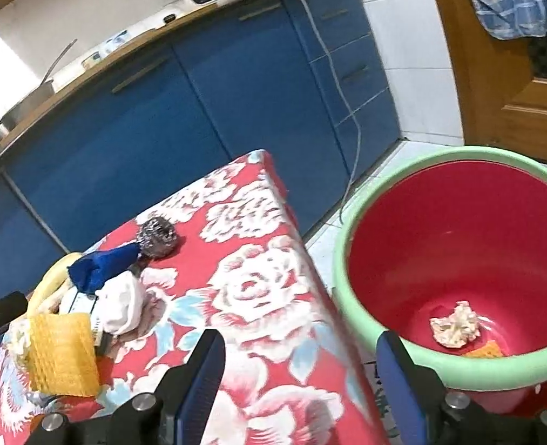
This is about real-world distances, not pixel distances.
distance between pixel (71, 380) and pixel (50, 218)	502 mm
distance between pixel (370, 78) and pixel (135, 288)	1161 mm
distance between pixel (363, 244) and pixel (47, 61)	1200 mm
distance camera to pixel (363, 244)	304 mm
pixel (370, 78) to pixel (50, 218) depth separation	532 mm
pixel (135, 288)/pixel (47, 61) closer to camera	pixel (135, 288)
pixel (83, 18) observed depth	891 mm
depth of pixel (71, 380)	232 mm
